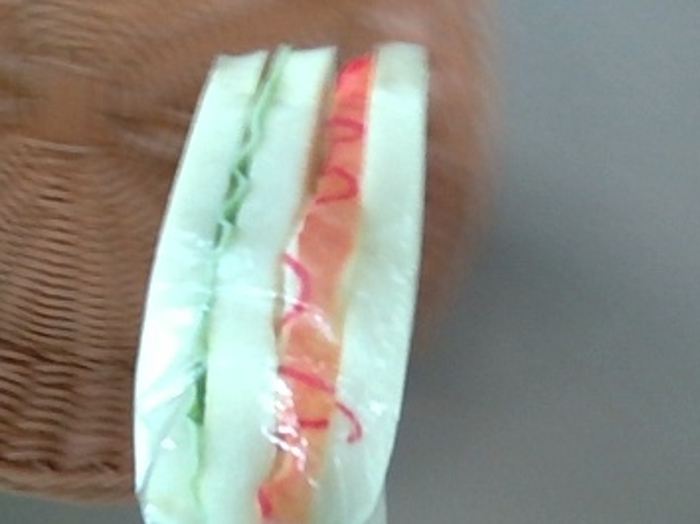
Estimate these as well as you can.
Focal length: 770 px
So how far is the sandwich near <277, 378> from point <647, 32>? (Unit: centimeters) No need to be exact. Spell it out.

twenty-three centimetres

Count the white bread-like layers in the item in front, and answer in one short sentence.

There are three white bread-like layers.

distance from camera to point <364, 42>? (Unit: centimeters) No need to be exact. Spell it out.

twenty-seven centimetres

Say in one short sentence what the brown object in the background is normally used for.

It is normally used for holding or carrying things.

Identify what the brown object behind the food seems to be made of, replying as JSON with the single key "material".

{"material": "wicker"}

